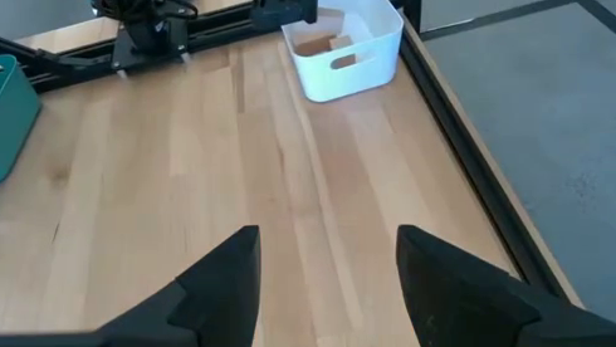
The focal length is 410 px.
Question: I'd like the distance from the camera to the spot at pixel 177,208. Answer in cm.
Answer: 47.8 cm

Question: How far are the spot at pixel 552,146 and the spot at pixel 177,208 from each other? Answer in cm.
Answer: 133.8 cm

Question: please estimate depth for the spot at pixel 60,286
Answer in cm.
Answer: 43.6 cm

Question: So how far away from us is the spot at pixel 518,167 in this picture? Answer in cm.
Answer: 135.3 cm

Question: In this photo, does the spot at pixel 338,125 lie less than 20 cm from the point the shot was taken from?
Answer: No

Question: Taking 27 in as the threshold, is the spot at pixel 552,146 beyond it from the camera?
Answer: Yes

